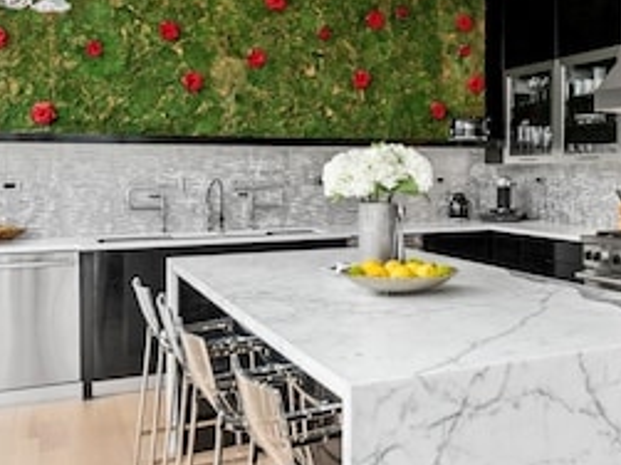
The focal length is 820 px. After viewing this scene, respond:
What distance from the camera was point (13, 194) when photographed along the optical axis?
5.36 metres

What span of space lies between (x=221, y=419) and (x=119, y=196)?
332 centimetres

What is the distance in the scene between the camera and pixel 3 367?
4.88 metres

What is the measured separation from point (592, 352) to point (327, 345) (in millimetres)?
602

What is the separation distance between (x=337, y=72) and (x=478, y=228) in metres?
1.54

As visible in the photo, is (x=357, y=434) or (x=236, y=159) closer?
(x=357, y=434)

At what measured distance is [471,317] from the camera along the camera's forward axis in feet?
7.22

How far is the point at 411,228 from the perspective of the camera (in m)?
5.63

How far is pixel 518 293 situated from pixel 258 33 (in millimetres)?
3675

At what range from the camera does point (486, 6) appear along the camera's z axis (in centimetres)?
630

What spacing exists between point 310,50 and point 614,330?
4.30 m

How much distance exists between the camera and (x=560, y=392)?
173 centimetres

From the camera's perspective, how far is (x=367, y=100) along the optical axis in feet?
19.9

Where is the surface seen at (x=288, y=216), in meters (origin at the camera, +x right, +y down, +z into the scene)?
(-0.12, -0.12, 5.85)

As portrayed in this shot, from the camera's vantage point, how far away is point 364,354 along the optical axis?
1.81 metres

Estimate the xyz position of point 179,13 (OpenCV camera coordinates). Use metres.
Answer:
(-0.83, -1.46, 5.59)

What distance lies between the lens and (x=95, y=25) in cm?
545

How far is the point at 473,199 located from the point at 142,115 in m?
2.55

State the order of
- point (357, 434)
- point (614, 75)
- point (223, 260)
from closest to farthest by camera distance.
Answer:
point (357, 434) → point (223, 260) → point (614, 75)

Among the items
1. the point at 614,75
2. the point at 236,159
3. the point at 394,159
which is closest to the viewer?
the point at 394,159

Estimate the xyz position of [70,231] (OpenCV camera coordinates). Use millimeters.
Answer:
(-1433, -27, 5470)

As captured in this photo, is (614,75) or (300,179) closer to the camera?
(614,75)

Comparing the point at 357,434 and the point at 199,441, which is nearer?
the point at 357,434
